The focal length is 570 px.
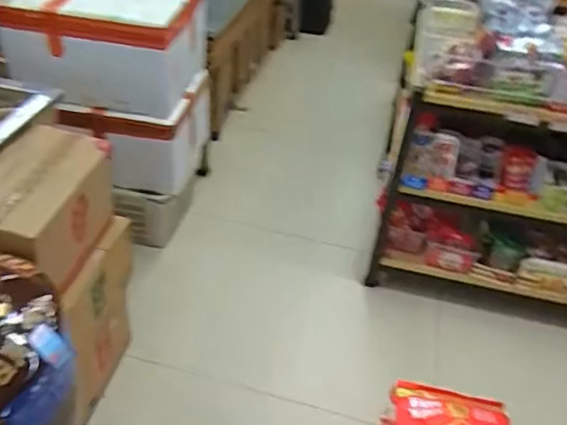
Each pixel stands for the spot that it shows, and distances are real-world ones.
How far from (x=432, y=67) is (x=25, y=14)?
1.39m

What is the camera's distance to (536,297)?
2.25 m

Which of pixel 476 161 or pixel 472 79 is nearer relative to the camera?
pixel 472 79

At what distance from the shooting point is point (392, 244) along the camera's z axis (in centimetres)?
222.1

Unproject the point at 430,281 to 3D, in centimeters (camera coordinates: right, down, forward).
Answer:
(57.4, 27.3, 228.6)

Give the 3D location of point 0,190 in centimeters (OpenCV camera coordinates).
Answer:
(-64.8, -5.0, 127.4)

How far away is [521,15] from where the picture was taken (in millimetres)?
2263

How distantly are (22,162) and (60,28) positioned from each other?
25.73 inches

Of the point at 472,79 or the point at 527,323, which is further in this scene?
the point at 527,323

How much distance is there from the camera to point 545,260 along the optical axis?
2.12 meters

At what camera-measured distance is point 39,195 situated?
1.28 metres

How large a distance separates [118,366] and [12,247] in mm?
743

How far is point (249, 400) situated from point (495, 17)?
1.70 m

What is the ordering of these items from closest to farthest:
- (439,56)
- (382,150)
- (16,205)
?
(16,205), (439,56), (382,150)

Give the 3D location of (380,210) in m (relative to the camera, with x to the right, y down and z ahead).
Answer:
(0.378, -0.009, 2.259)

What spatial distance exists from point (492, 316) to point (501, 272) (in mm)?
278

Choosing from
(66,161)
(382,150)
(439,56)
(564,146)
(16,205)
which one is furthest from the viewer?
(382,150)

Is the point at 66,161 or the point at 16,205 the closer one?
the point at 16,205

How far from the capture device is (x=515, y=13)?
7.474 ft

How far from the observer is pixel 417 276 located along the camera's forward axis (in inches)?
89.32

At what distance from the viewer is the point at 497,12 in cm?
225.7

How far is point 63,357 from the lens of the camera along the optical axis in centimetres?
102.3

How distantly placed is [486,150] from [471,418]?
99.0 centimetres
